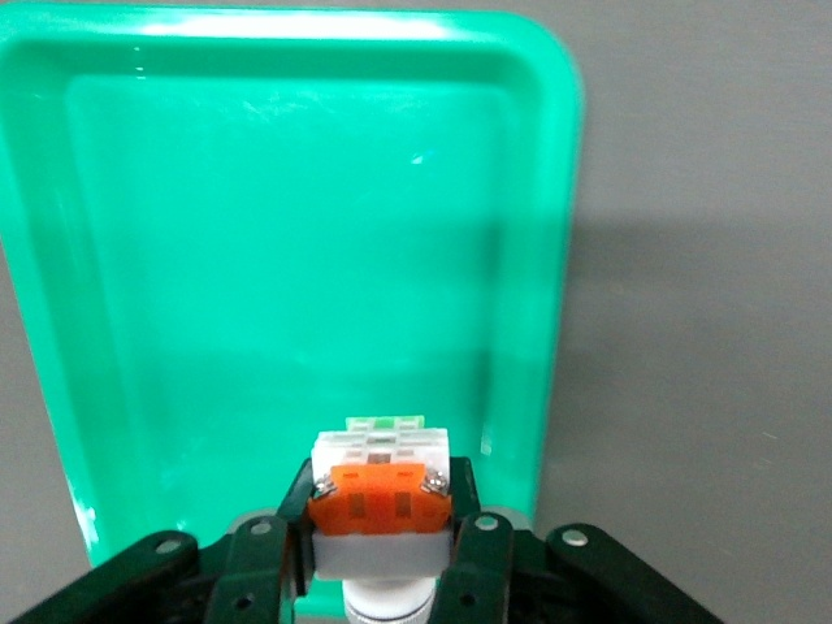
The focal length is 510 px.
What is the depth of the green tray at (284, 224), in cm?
24.8
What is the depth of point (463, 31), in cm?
20.2
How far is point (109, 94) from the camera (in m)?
0.241
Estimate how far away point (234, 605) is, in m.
0.085
